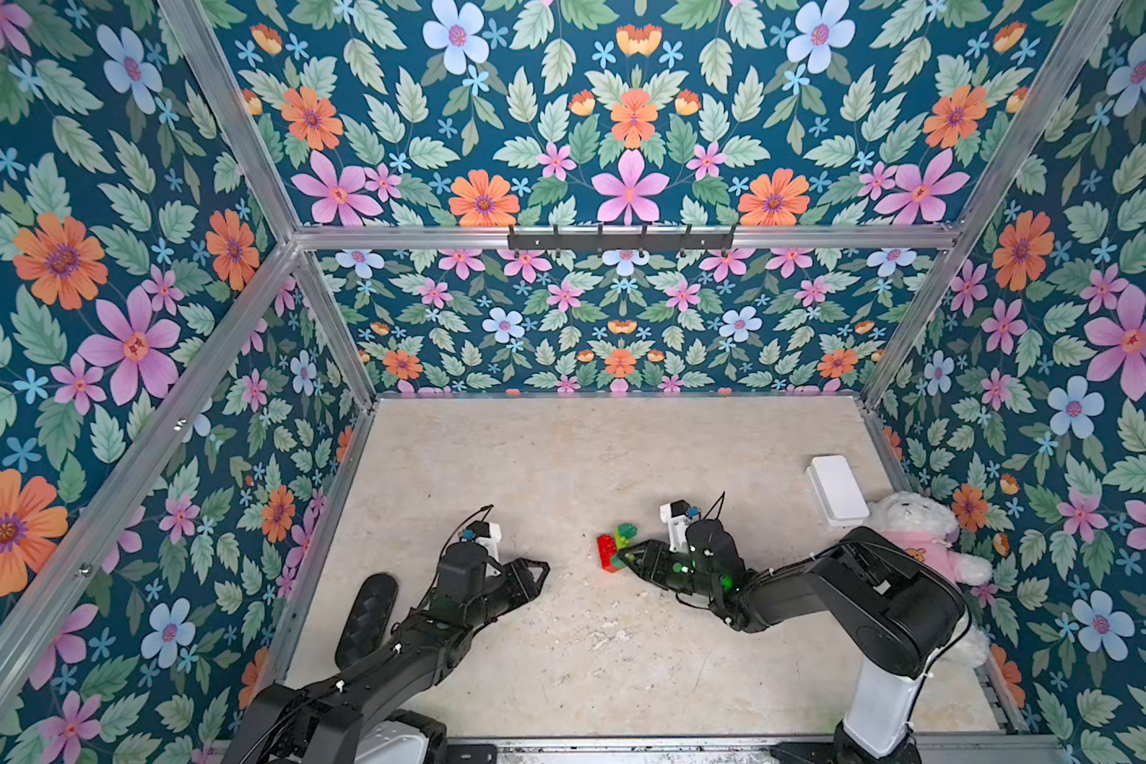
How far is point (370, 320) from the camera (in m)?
1.099
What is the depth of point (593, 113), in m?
0.802
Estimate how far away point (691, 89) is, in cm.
77.9
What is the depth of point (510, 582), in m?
0.787
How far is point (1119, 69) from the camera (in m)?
0.685
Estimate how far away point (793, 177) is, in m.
0.880
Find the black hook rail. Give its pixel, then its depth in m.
(599, 240), 0.945 m
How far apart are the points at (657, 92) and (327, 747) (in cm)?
89.7
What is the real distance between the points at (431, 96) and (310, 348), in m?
0.529
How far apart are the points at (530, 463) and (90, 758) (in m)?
0.742
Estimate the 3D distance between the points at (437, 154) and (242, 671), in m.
0.890
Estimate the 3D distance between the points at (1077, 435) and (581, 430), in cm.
82.4
